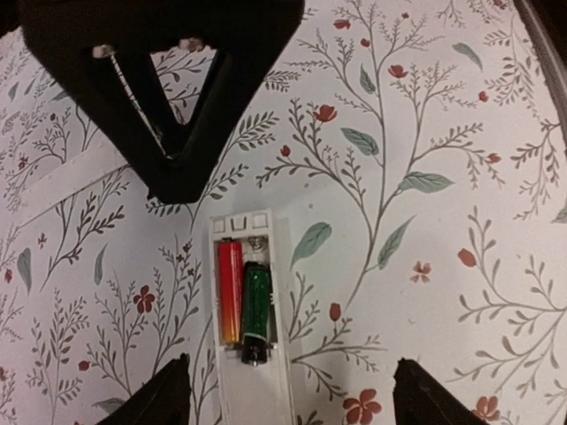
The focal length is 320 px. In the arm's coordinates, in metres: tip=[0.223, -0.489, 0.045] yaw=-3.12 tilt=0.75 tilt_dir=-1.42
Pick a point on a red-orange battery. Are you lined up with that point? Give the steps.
Red-orange battery: pixel (230, 290)
Going straight down, the gripper lands at: (304, 358)
Gap right in the image ~ -0.028 m
Gap up in the image ~ 0.031 m
Image right, in the arm's axes = (cos(yaw), sin(yaw)) = (cos(-3.12), sin(-3.12)) = (-1.000, -0.022)
Image up, in the arm's axes = (-sin(yaw), cos(yaw)) = (0.022, -1.000)
Move = gap right * image right + gap up * image up = -0.028 * (-1.000, -0.022) + 0.031 * (0.022, -1.000) = (0.029, -0.030) m
Target = tip + move = (0.223, -0.489) + (0.029, -0.030) = (0.252, -0.519) m
Length of the move = sqrt(0.029**2 + (-0.030)**2) = 0.042 m
Lined up (within 0.02 m)? 0.042 >= 0.02, so no
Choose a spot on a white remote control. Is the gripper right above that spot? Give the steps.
White remote control: pixel (249, 378)
Going straight down, the gripper lands at: (304, 358)
Gap right in the image ~ -0.020 m
Gap up in the image ~ -0.006 m
Image right, in the arm's axes = (cos(yaw), sin(yaw)) = (cos(-3.12), sin(-3.12)) = (-1.000, -0.022)
Image up, in the arm's axes = (-sin(yaw), cos(yaw)) = (0.022, -1.000)
Move = gap right * image right + gap up * image up = -0.020 * (-1.000, -0.022) + (-0.006) * (0.022, -1.000) = (0.020, 0.006) m
Target = tip + move = (0.223, -0.489) + (0.020, 0.006) = (0.243, -0.483) m
Length of the move = sqrt(0.020**2 + 0.006**2) = 0.021 m
Lined up (within 0.02 m)? 0.021 >= 0.02, so no
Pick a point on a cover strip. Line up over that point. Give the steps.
Cover strip: pixel (70, 183)
Going straight down, the gripper lands at: (304, 358)
Gap right in the image ~ -0.160 m
Gap up in the image ~ 0.098 m
Image right, in the arm's axes = (cos(yaw), sin(yaw)) = (cos(-3.12), sin(-3.12)) = (-1.000, -0.022)
Image up, in the arm's axes = (-sin(yaw), cos(yaw)) = (0.022, -1.000)
Move = gap right * image right + gap up * image up = -0.160 * (-1.000, -0.022) + 0.098 * (0.022, -1.000) = (0.162, -0.094) m
Target = tip + move = (0.223, -0.489) + (0.162, -0.094) = (0.385, -0.583) m
Length of the move = sqrt(0.162**2 + (-0.094)**2) = 0.187 m
Lined up already (within 0.02 m)? 0.187 >= 0.02, so no
